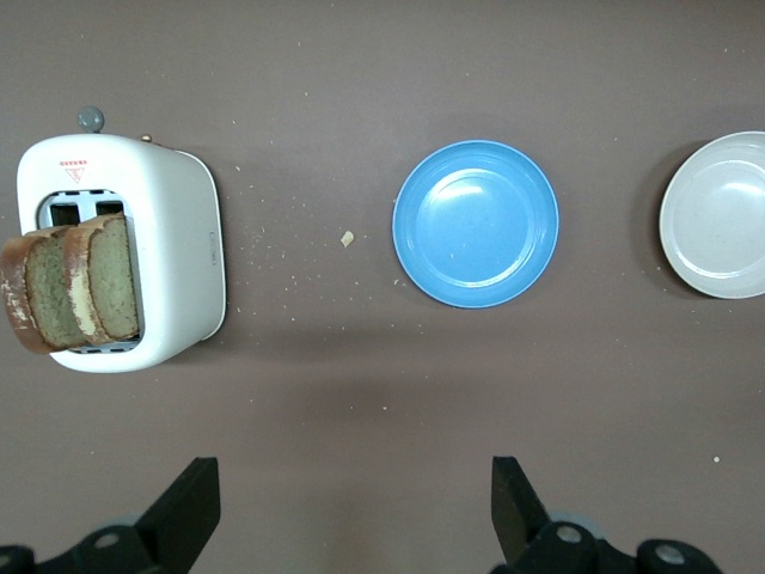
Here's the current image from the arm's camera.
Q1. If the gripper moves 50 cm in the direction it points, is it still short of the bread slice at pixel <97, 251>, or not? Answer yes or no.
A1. no

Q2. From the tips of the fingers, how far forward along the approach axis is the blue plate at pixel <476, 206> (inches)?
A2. 16.1 in from the fingertips.

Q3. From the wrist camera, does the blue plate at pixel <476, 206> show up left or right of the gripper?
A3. Right, no doubt.

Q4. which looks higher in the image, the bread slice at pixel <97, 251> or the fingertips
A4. The bread slice at pixel <97, 251> is higher in the image.

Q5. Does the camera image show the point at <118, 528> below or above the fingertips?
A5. The point at <118, 528> appears below the fingertips in the camera image.

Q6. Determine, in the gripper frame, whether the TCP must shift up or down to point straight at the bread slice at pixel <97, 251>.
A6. Go up.

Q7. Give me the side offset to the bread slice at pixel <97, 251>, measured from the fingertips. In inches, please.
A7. From here, 8.9 in left.

